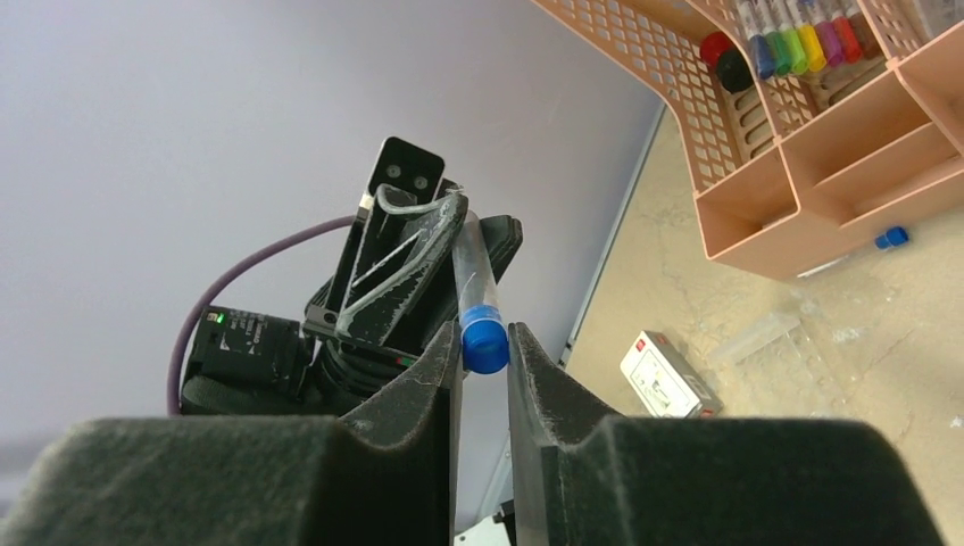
Q: lateral offset of the white box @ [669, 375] from the end effector's fingertips. In meters, please.
A: Right 0.18 m
Q: how far r the fingers from the tube
In meters, please.
A: 0.02 m
Q: From this vantage point, how far off is the white box, in meters?
A: 0.49 m
